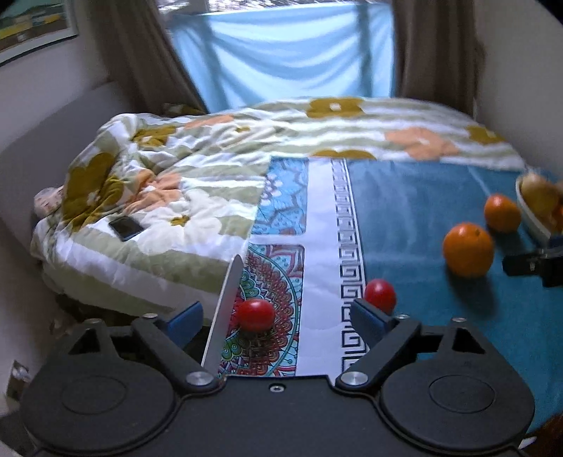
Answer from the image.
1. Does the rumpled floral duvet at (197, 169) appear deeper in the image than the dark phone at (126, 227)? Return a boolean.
true
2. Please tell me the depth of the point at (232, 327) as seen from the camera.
About 23.4 centimeters from the camera.
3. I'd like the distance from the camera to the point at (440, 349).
Roughly 7.0 centimeters from the viewpoint.
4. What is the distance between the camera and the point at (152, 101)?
143.5 centimeters or so.
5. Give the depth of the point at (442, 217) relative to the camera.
Estimated at 30.6 centimeters.
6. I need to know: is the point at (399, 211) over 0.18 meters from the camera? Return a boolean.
true
